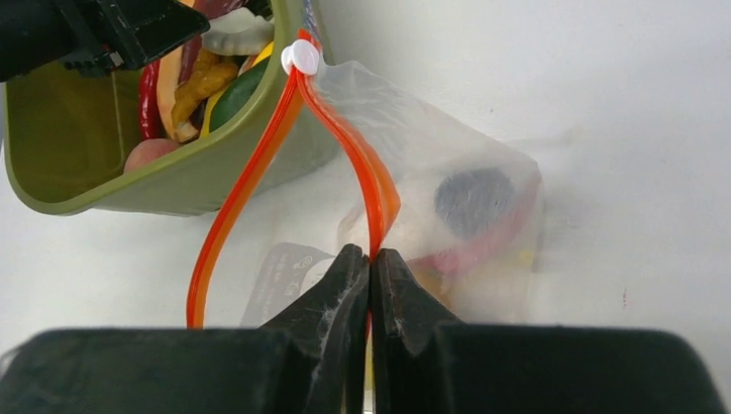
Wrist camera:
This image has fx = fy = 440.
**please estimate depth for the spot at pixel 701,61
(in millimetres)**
343mm

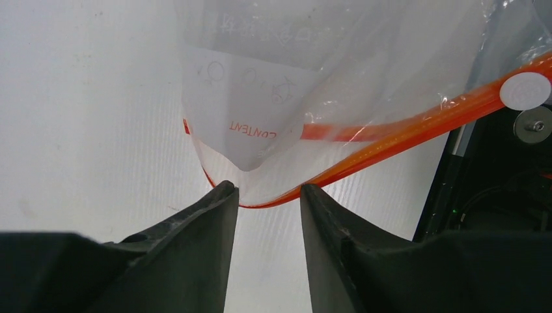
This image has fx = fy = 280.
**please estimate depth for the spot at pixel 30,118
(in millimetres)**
241mm

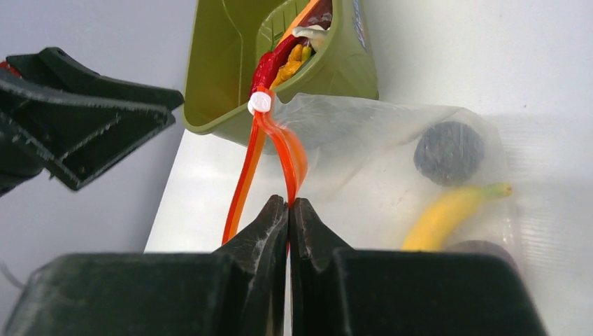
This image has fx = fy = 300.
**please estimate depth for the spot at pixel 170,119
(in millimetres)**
230mm

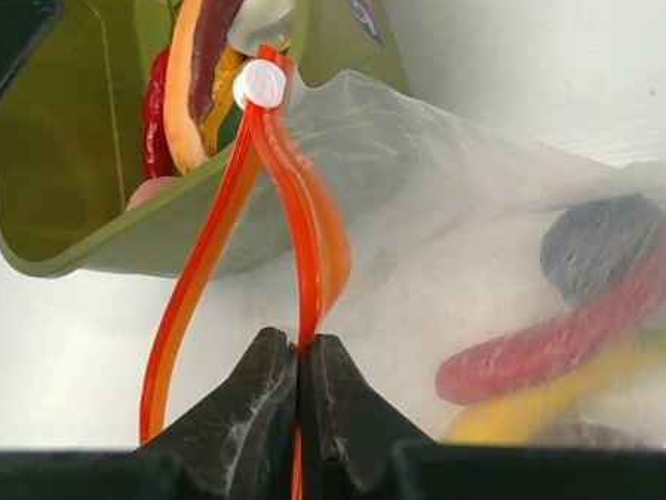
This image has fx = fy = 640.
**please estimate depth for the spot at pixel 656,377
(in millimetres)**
337mm

